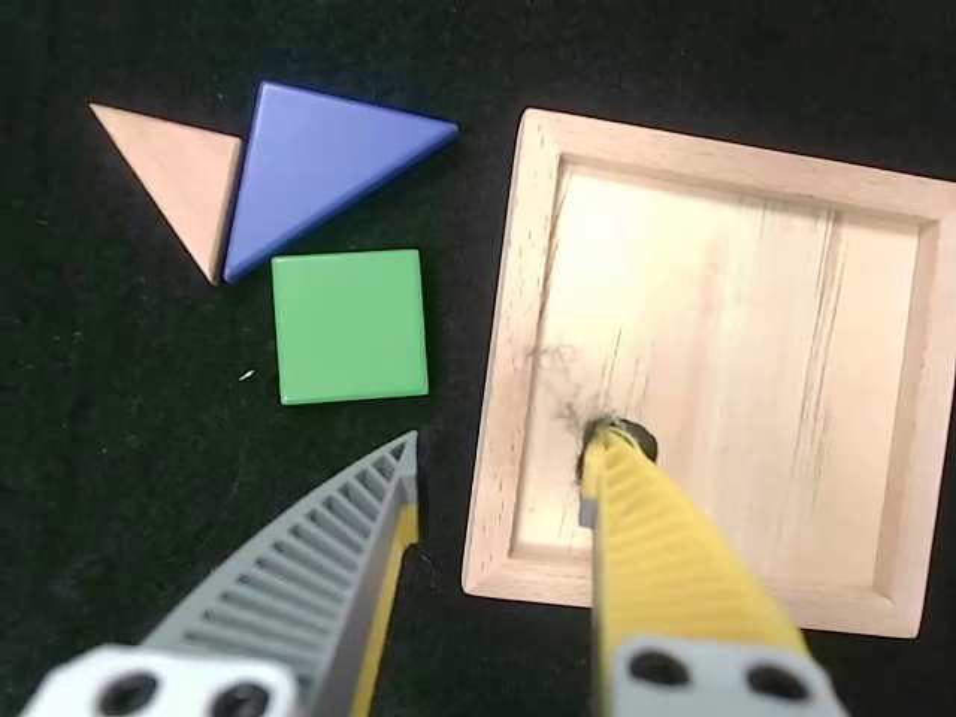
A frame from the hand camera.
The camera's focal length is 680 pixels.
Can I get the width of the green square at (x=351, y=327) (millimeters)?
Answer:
35 mm
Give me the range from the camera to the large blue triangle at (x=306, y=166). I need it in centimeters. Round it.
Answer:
16 cm
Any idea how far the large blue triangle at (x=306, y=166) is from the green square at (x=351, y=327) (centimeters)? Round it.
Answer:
4 cm
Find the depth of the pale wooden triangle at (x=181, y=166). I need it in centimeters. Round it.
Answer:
16 cm
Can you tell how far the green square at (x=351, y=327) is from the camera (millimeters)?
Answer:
161 mm
